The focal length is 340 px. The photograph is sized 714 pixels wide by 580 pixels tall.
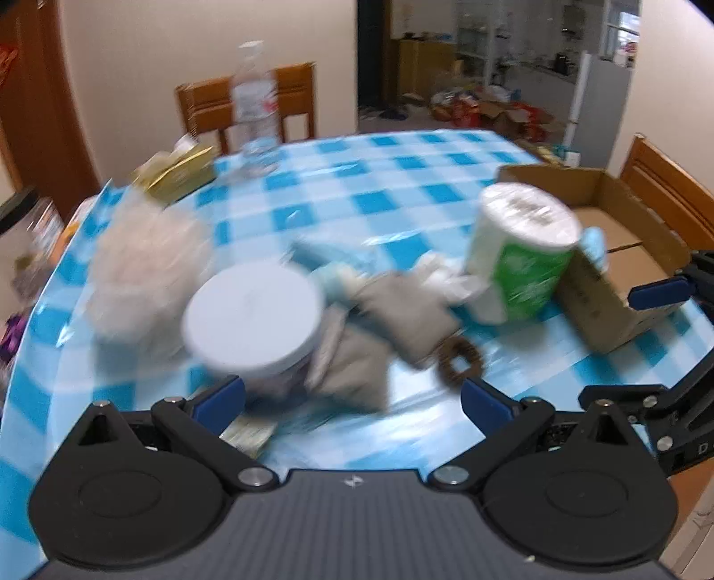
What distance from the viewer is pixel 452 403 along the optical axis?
0.241 metres

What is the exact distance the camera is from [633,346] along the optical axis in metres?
0.268

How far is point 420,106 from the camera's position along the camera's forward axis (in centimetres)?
322.5

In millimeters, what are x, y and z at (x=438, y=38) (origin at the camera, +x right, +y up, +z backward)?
(963, 2960, -2832)

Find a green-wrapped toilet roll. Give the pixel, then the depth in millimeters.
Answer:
(522,254), 238 millimeters

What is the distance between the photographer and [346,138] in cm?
60.9

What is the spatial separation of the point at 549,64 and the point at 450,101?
6.535 ft

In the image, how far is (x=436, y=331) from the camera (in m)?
0.271

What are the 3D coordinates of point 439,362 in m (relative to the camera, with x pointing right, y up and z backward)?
(0.067, -0.050, -0.254)

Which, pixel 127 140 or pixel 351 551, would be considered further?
pixel 127 140

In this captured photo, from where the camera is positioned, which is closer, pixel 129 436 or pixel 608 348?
pixel 129 436

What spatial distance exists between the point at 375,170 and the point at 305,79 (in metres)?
0.492

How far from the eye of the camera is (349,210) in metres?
0.421

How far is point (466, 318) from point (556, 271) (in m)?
0.095

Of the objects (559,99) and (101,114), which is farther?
(559,99)

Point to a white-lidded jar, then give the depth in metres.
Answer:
(254, 317), 0.211 metres

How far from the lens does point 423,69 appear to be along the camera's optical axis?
294.7 centimetres

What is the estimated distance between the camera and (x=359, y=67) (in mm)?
3129

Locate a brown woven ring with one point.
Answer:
(459, 364)

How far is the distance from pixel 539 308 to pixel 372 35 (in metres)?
3.977

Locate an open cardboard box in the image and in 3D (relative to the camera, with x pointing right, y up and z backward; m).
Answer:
[624,250], at (0.390, 0.071, -0.359)
